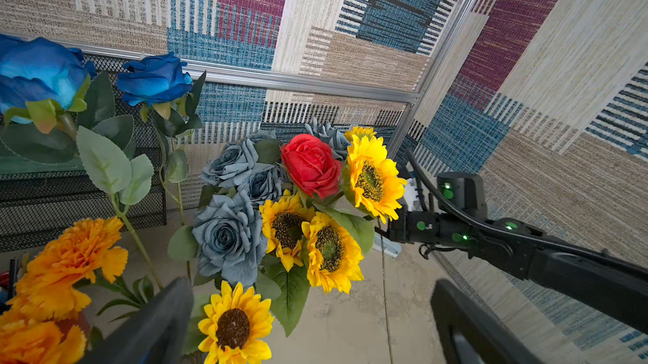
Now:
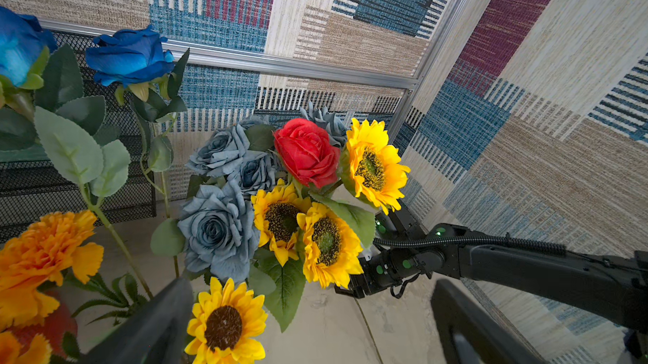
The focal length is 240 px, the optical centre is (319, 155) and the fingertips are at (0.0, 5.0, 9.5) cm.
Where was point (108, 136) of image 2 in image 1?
[135, 151]
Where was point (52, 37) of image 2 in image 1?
[91, 65]
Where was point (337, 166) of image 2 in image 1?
[339, 179]
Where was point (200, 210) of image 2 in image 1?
[212, 218]
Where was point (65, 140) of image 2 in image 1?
[101, 155]
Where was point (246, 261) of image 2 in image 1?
[254, 266]
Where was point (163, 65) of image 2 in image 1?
[183, 87]
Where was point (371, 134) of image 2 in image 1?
[371, 149]
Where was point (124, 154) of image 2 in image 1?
[149, 166]
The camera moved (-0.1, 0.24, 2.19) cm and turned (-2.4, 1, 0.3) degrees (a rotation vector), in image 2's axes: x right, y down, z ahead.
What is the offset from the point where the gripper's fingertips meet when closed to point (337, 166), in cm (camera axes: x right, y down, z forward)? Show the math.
Match in image 1: (339, 179)
Lens distortion: small
With the camera's turn undone = (339, 179) rotated by (2.4, -1, -0.3) degrees = (335, 169)
Parallax in y = 169 - 166 = 3 px, too small to triangulate
Estimated depth ≈ 24.2 cm
Right of the camera = (x - centre x) · depth / focal length = (337 - 319) · 24.2 / 240 = 1.8 cm
Down from the camera = (y - centre y) · depth / focal length = (166 - 155) · 24.2 / 240 = 1.1 cm
Offset = (right, down, depth) - fingertips = (1.8, 1.1, 24.2) - (0.0, 5.0, 9.5) = (1.8, -3.9, 14.7) cm
If I closed now, would that point be between the fingertips? no
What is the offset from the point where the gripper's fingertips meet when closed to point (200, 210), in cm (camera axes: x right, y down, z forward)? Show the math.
Match in image 1: (212, 218)
Lens distortion: small
With the camera's turn undone = (212, 218) rotated by (2.4, -1, -0.3) degrees = (208, 208)
Parallax in x = 208 - 200 = 8 px, too small to triangulate
Estimated depth ≈ 24.8 cm
Right of the camera ≈ -12.3 cm
Down from the camera ≈ 5.4 cm
Offset = (right, down, depth) - fingertips = (-12.3, 5.4, 24.8) - (0.0, 5.0, 9.5) = (-12.3, 0.4, 15.3) cm
If I closed now, would that point be between the fingertips? no
